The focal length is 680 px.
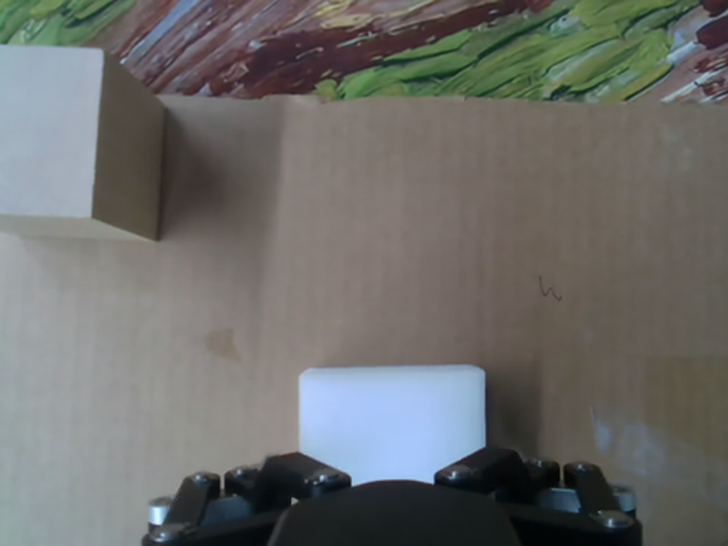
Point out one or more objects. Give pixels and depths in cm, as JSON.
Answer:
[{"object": "sponge", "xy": [392, 417], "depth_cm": 24.7}, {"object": "board", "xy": [524, 228], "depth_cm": 28.3}]

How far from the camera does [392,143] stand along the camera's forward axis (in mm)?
290

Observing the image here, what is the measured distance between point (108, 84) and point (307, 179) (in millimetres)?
85

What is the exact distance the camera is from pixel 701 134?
11.11 inches

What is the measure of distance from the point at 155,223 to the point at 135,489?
10.8 centimetres

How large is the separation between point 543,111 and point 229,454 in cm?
19.3

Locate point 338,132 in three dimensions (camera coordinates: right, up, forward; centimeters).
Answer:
(-1.1, 6.0, 29.1)

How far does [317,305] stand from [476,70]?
0.121m

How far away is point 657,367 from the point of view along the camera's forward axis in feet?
0.908

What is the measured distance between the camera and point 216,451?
0.934 ft

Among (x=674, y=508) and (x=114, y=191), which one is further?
(x=674, y=508)

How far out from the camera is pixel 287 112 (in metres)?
0.293

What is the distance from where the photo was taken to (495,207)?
285 mm

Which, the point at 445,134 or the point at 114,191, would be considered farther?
the point at 445,134

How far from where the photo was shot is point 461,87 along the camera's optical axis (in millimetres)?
291

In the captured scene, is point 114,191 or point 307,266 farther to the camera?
point 307,266

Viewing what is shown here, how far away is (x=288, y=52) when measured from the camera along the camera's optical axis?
29.7 centimetres

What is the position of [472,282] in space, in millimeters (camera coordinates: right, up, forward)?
(45, -4, 283)
